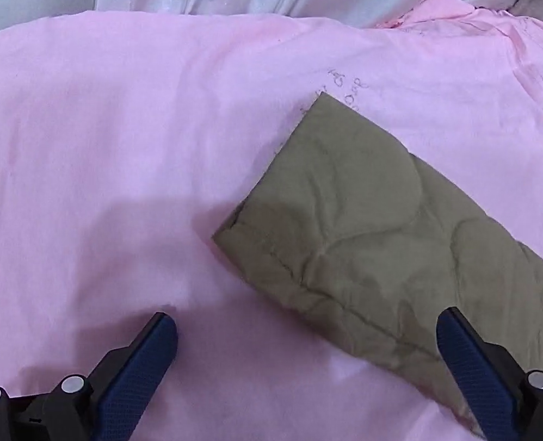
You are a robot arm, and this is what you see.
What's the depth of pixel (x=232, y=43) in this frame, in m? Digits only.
0.190
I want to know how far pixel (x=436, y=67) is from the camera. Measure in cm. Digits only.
23.8
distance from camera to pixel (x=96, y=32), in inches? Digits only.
6.4
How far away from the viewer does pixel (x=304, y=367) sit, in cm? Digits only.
11.9
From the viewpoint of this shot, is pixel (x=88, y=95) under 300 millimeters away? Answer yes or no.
Yes
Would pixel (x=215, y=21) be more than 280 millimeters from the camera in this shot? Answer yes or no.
No
